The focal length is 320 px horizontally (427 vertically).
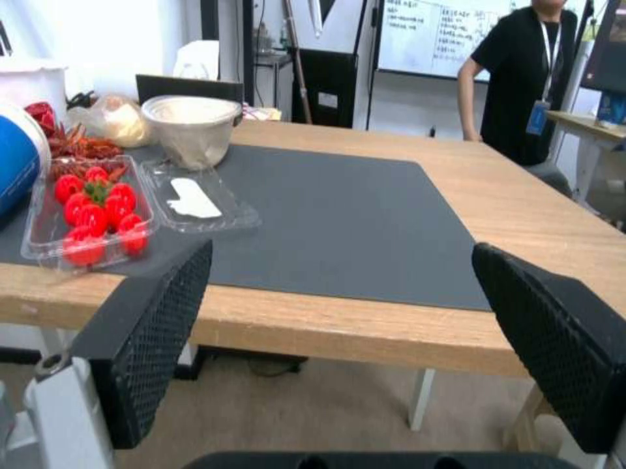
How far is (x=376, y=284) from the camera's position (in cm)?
28.1

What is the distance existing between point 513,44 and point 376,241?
5.238ft

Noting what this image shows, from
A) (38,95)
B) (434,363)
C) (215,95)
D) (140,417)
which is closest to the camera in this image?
(140,417)

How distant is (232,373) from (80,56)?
871 millimetres

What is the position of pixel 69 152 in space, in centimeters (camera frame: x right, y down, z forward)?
(-35.3, -8.9, 44.3)

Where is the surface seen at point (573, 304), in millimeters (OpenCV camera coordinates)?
(69, 14, 84)

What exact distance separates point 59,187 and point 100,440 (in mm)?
369

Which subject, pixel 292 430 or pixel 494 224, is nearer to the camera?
pixel 494 224

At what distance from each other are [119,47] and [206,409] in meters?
0.843

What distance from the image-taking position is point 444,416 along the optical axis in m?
1.117

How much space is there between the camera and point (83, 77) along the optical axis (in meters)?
0.813

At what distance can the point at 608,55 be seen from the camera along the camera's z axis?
1016 millimetres

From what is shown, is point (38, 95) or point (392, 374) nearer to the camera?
point (38, 95)

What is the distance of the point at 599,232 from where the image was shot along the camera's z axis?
385mm

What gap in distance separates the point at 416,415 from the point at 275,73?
1523mm

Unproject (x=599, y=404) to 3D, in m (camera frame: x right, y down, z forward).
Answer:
(0.066, 0.029, 0.073)

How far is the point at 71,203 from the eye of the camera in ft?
1.008

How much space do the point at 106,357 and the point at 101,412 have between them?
1.0 cm

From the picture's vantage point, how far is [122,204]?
0.326 m

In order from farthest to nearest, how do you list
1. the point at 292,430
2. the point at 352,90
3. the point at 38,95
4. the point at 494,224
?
the point at 352,90 > the point at 292,430 > the point at 38,95 > the point at 494,224

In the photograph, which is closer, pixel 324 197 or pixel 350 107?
pixel 324 197

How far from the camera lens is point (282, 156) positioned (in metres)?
0.587

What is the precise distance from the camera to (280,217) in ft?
1.239
